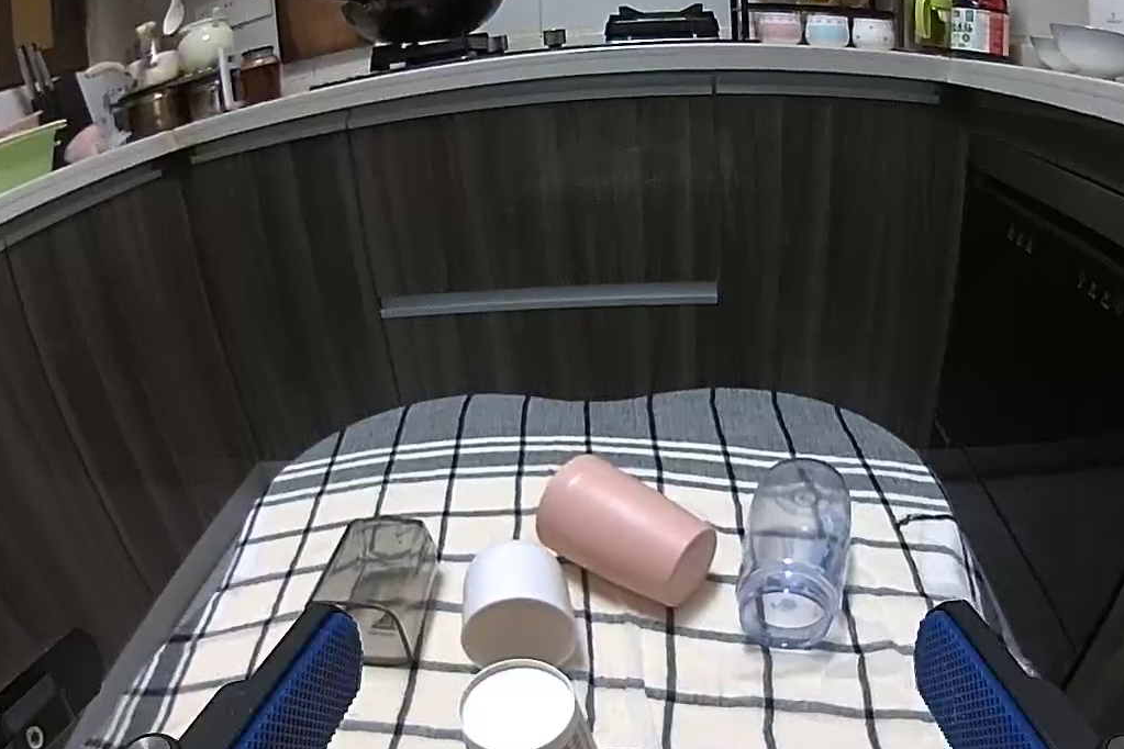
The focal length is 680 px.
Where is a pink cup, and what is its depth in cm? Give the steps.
Position in the image: (600, 515)
Opposite edges: (546, 487), (706, 573)
Size in pixels = √((706 - 546)² + (573 - 487)²) = 182 px
True size ≈ 12.0 cm
Depth = focal length · true size / size in pixels = 680 · 12.0 / 182 = 44.8 cm
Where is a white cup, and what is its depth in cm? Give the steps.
Position in the image: (514, 590)
Opposite edges: (463, 605), (569, 601)
Size in pixels = √((569 - 463)² + (605 - 601)²) = 106 px
True size ≈ 6.1 cm
Depth = focal length · true size / size in pixels = 680 · 6.1 / 106 = 39.1 cm
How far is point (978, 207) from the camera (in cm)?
91.1
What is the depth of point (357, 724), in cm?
35.4
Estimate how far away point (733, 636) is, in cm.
41.4
